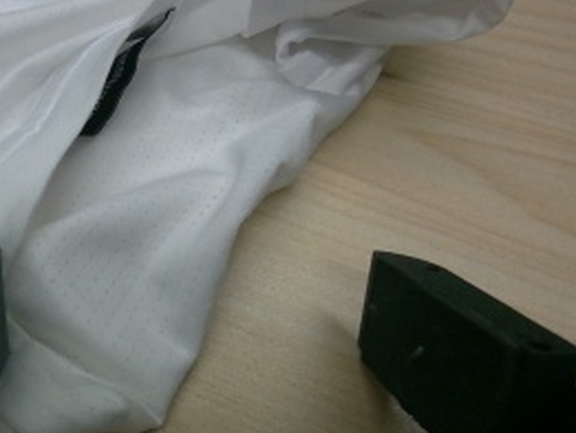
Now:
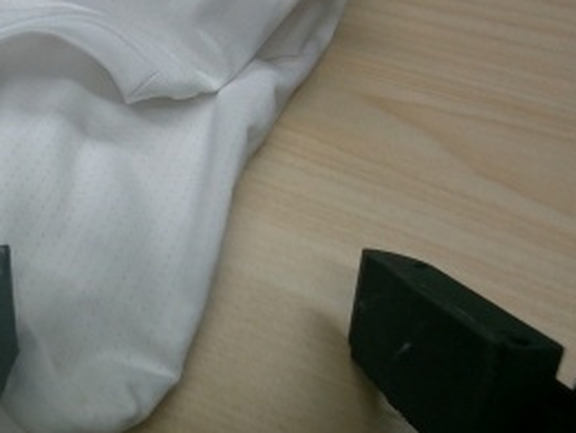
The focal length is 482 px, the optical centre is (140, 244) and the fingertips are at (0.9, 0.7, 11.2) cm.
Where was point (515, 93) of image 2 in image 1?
[565, 126]
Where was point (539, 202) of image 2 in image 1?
out of view
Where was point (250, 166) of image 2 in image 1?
[279, 204]
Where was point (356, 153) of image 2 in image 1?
[399, 193]
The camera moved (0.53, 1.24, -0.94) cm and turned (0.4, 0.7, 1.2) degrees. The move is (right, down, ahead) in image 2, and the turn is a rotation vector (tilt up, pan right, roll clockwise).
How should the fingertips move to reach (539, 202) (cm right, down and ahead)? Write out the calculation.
Same point in image 1: out of view, so can't triangulate
Depth: about 12.3 cm
Right of the camera = (x - centre x) * depth / focal length = (539 - 140) * 12.3 / 482 = 10.2 cm
Down from the camera = (y - centre y) * depth / focal length = (202 - 244) * 12.3 / 482 = -1.1 cm
Offset = (right, down, depth) - fingertips = (10.2, -1.1, 12.3) - (0.9, 0.7, 11.2) = (9.3, -1.8, 1.1) cm
Between the fingers? no
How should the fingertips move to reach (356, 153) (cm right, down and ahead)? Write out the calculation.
Same point in image 1: (399, 193)
Lens distortion: small
With the camera's turn undone = (399, 193) rotated by (-0.4, -0.7, -1.2) degrees = (390, 191)
Disparity in y = 191 - 153 = 38 px
Pixels from centre = 191 - 244 = -53 px
Depth = (focal length * move down - pixels from centre * move ahead) / disparity = (482 * 1.24 - (-53) * (-0.94)) / 38 = (597.68 - 49.82) / 38 = 547.86 / 38 = 14.4 cm
Right of the camera = (x - centre x) * depth / focal length = (356 - 140) * 14.4 / 482 = 6.5 cm
Down from the camera = (y - centre y) * depth / focal length = (153 - 244) * 14.4 / 482 = -2.7 cm
Offset = (right, down, depth) - fingertips = (6.5, -2.7, 14.4) - (0.9, 0.7, 11.2) = (5.6, -3.4, 3.2) cm
Between the fingers? no
